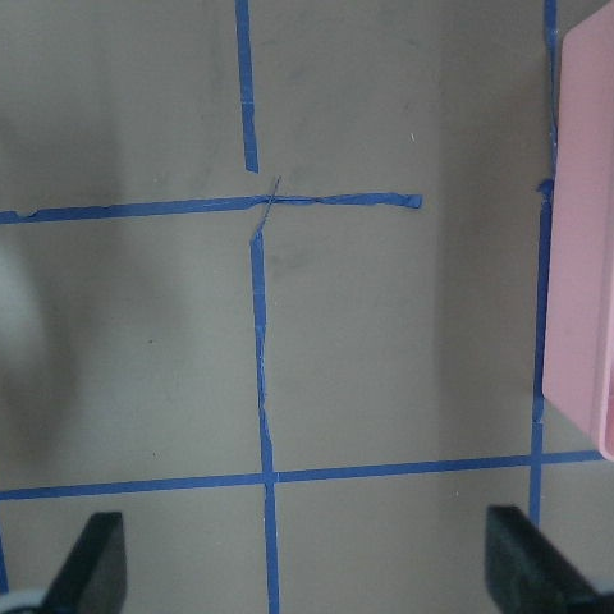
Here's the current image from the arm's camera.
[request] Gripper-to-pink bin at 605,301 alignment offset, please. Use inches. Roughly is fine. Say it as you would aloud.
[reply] Right by nine inches; up by one inch.
